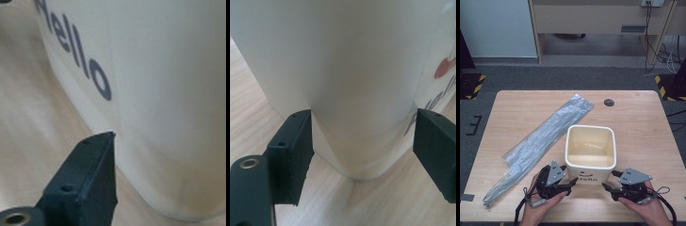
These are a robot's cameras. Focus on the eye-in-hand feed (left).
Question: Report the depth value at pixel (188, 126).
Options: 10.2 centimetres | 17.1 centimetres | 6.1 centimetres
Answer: 10.2 centimetres

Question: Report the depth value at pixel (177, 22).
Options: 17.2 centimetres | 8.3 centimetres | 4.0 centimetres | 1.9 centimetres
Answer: 8.3 centimetres

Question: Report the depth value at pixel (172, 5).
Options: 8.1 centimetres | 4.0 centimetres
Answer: 8.1 centimetres

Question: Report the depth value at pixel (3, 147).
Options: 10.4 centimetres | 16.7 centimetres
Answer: 16.7 centimetres

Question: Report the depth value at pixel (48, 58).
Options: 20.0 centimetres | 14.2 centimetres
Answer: 20.0 centimetres

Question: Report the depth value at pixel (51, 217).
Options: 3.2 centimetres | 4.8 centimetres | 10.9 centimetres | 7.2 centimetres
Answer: 7.2 centimetres

